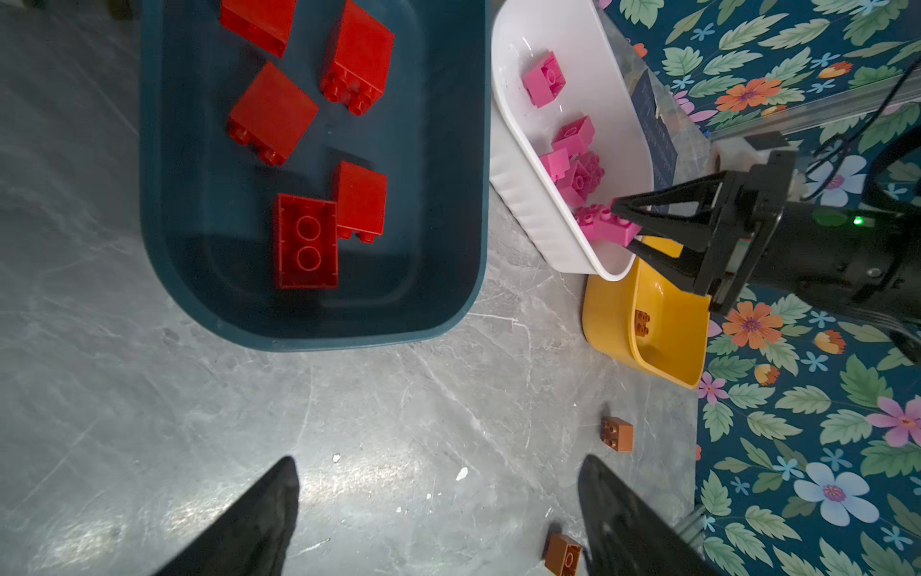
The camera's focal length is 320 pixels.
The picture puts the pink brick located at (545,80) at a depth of 30.7 centimeters.
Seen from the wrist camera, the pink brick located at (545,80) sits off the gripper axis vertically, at 11.6 centimeters up.
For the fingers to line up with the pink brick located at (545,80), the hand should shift 9.3 centimeters to the right.
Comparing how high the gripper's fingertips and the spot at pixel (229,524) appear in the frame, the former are higher.
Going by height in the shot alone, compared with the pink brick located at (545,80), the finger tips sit lower.
